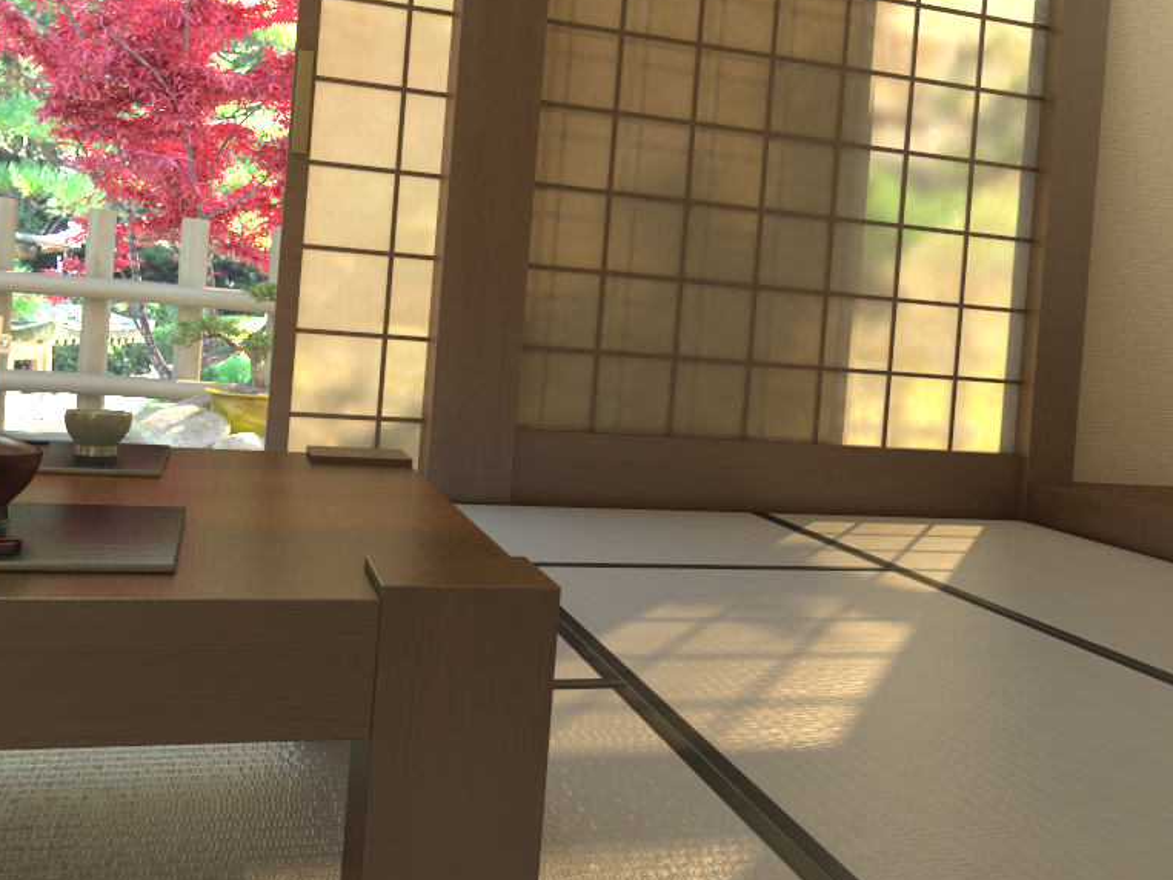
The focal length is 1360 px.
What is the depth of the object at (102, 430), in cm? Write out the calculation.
Edge pixels: (64, 422), (131, 422)
Physical size ≈ 8.0 cm
Size in pixels = 131 - 64 = 67 px
Distance from the camera = focal length × physical size / size in pixels = 1360 × 8.0 / 67 = 162.4 cm
